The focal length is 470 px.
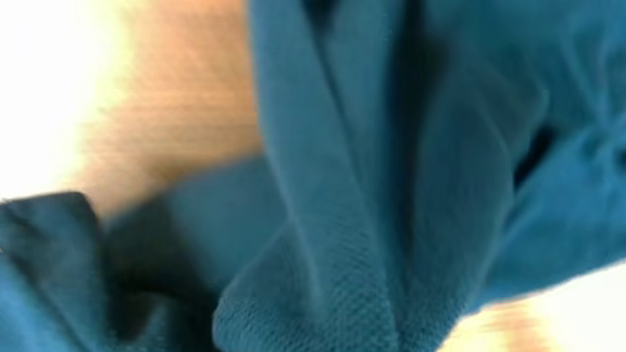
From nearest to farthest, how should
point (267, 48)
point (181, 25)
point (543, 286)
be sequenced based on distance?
point (267, 48) < point (181, 25) < point (543, 286)

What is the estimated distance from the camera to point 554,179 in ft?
1.017

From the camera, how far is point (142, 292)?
0.898 ft

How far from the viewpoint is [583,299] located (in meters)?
0.350

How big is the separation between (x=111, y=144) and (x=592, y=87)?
30.7 centimetres

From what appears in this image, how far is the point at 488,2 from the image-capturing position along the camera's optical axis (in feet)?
0.943

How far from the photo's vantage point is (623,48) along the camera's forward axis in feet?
0.991

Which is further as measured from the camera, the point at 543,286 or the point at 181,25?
the point at 543,286

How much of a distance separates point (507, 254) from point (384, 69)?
16.5 centimetres

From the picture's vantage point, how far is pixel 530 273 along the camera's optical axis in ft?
1.069

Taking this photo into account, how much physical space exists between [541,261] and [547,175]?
6.7cm

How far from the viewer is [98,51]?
0.866 ft

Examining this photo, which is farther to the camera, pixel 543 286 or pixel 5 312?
pixel 543 286

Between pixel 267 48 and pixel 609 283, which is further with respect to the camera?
pixel 609 283

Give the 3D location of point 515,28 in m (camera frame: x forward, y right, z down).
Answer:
(0.292, 0.134, -0.098)

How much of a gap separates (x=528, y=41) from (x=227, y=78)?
7.72 inches

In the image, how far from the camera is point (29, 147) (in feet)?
0.886

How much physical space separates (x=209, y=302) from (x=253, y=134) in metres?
0.098

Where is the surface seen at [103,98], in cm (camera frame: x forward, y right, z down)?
(27.0, -11.3, -4.2)

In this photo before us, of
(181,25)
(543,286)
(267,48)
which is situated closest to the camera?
(267,48)

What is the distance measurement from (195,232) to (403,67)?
0.152 m

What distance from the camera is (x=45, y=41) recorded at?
0.260 m

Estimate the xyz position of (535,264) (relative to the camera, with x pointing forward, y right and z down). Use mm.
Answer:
(325, 163, 65)
